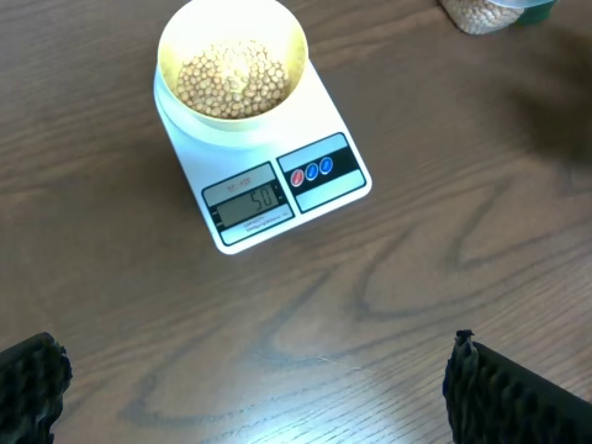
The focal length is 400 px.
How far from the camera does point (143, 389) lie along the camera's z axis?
320 mm

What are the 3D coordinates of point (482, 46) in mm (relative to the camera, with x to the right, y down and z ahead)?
(195, -185, 437)

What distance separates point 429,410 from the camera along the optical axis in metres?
0.342

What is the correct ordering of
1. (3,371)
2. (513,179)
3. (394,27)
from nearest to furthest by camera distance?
(3,371)
(513,179)
(394,27)

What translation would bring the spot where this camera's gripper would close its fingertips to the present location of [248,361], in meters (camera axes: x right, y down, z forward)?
(-0.031, 0.084, 0.240)

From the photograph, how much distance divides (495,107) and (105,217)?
0.395m

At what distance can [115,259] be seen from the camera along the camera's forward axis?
34.3 cm

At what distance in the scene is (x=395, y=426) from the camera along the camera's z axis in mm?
336

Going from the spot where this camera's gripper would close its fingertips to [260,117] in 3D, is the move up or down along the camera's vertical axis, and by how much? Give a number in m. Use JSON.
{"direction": "up", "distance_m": 0.113}

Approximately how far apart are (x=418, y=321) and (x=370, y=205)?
111mm

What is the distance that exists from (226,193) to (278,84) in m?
0.103

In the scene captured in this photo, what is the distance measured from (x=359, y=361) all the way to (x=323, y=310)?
52 mm

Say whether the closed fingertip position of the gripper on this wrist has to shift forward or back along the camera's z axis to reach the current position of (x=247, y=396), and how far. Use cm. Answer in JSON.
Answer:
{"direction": "forward", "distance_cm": 23.4}

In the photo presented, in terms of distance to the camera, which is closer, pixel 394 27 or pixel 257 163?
pixel 257 163

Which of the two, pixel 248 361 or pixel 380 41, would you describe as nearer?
pixel 248 361

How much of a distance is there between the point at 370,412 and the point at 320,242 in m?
0.148

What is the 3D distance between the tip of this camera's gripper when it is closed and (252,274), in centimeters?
26.0

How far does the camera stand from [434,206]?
1.269 ft

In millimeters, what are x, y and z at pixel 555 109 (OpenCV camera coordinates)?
(261, -114, 426)

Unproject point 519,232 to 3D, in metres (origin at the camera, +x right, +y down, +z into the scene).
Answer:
(0.206, 0.010, 0.389)

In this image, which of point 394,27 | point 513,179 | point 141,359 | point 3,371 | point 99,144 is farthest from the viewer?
point 394,27

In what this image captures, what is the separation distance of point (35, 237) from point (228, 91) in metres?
0.217

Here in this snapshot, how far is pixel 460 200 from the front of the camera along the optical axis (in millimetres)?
391

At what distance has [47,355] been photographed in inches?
3.30

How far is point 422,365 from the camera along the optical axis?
350mm

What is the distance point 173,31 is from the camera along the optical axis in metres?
0.316

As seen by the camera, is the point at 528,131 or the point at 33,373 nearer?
the point at 33,373
